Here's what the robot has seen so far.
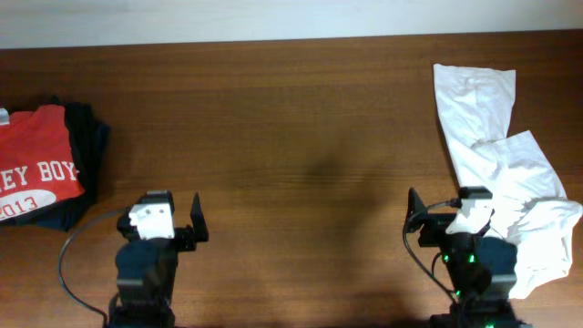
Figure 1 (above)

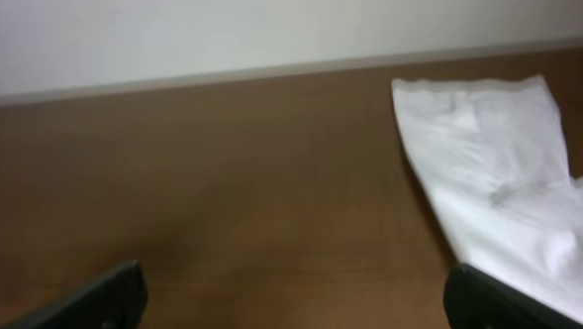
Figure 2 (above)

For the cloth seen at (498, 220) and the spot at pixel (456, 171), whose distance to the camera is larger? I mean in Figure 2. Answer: The spot at pixel (456, 171)
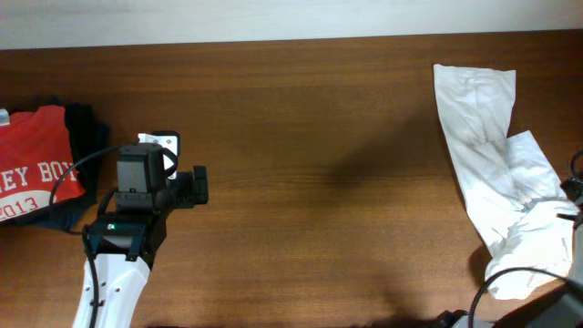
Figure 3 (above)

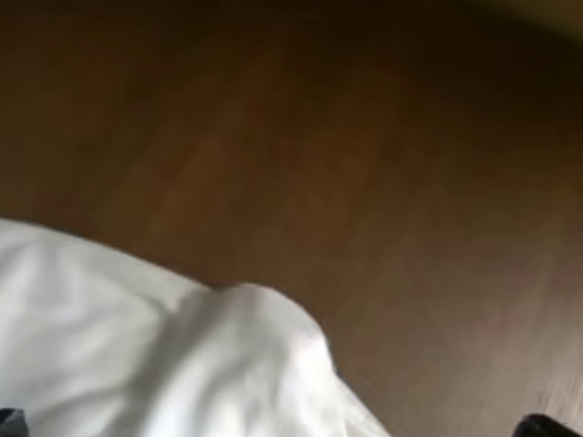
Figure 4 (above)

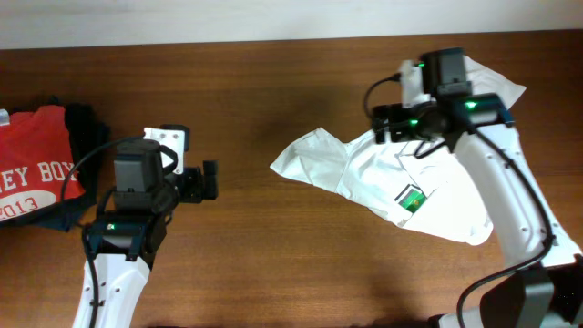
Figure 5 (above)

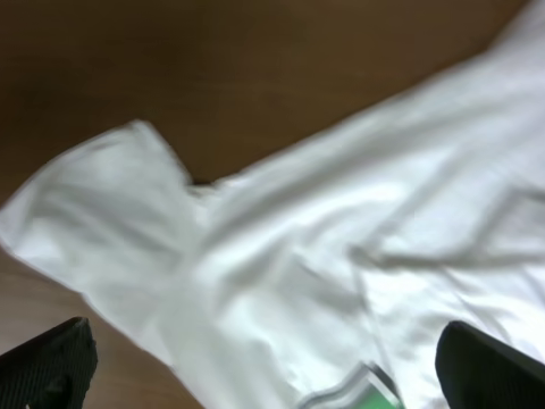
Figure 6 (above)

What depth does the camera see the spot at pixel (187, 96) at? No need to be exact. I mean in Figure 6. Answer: 299 mm
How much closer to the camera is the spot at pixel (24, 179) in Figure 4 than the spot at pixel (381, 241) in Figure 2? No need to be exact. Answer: 46 mm
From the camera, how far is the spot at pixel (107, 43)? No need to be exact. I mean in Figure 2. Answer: 573 mm
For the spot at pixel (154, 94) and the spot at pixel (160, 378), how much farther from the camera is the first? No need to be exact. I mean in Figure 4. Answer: 41 mm
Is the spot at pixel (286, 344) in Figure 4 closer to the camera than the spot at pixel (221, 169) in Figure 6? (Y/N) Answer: Y
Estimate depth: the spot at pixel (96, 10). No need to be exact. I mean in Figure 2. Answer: 534 mm
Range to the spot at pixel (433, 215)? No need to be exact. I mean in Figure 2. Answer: 323 mm
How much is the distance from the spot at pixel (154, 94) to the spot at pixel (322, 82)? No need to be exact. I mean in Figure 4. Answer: 82 mm
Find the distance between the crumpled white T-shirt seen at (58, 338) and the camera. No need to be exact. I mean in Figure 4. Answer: 243 mm
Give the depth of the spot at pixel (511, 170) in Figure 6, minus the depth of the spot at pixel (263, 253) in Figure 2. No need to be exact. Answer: -49 mm
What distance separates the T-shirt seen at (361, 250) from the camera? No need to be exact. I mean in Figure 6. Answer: 278 mm
